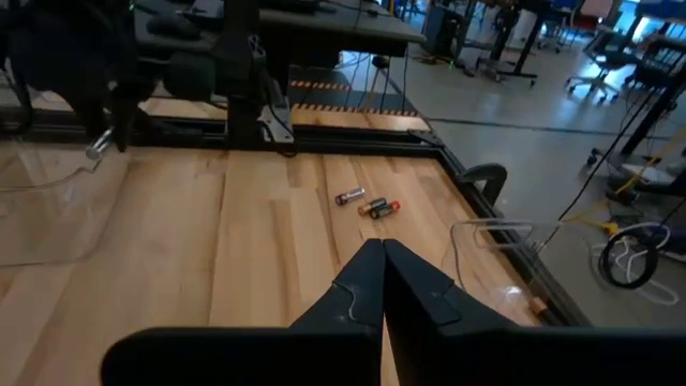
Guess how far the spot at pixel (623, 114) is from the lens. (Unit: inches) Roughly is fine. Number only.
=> 163
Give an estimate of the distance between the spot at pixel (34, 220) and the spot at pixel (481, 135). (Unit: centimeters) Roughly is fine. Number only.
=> 306
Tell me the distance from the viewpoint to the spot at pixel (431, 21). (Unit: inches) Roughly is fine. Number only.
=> 187
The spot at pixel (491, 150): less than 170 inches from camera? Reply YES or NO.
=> YES
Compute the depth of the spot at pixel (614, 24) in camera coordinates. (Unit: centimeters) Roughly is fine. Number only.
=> 444
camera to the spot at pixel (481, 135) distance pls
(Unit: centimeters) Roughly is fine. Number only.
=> 299
